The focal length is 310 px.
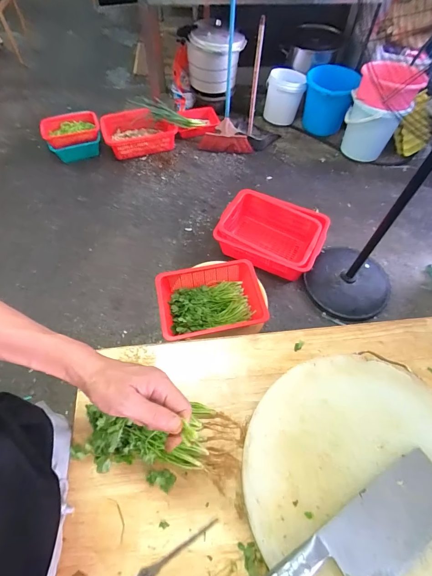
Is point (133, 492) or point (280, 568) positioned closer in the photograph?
point (280, 568)

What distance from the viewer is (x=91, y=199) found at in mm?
1896

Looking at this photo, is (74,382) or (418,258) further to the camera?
(418,258)

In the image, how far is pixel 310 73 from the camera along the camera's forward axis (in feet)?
6.195

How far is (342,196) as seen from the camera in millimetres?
1807

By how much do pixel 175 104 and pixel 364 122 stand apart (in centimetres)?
143.6

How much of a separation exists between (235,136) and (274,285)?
3.560 ft

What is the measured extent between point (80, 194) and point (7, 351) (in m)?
1.818

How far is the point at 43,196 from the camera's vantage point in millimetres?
1937

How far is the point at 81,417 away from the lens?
21.16 inches

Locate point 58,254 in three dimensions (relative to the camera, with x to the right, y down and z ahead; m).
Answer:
(-0.884, -0.188, 1.739)

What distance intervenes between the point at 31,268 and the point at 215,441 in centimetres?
158.4

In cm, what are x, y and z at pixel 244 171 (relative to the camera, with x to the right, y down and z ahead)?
(18.2, -73.5, 194.7)

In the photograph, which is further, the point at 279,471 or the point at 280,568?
the point at 279,471

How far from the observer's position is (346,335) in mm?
609

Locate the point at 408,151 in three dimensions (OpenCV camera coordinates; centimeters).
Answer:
(118.0, -83.3, 189.7)

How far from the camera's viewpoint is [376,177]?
72.72 inches

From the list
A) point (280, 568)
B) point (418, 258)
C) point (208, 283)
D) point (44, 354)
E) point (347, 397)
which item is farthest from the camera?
point (418, 258)

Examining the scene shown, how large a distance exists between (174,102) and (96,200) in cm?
112.7

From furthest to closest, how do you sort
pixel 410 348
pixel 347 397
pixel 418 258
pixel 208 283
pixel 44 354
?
pixel 418 258 → pixel 208 283 → pixel 410 348 → pixel 347 397 → pixel 44 354

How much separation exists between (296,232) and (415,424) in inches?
48.80

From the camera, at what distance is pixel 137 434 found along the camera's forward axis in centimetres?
49.1

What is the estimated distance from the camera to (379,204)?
173.0cm
